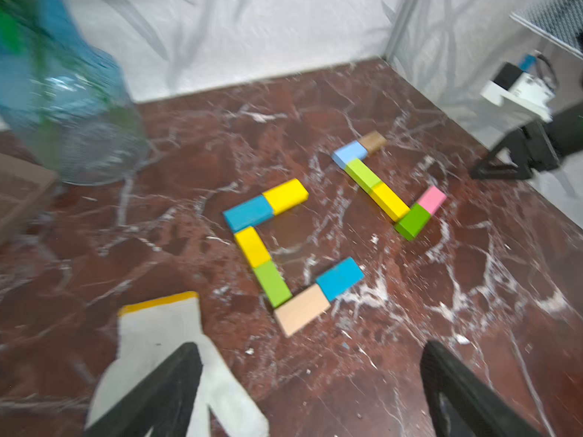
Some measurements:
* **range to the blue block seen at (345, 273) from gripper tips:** 23 cm.
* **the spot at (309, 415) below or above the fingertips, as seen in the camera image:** Below.
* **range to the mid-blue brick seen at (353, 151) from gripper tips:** 39 cm.
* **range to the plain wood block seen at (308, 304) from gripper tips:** 20 cm.
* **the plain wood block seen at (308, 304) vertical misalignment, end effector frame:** 13 cm down.
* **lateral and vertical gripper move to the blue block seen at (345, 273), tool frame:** 5 cm right / 12 cm down.
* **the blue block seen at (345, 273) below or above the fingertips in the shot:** Above.
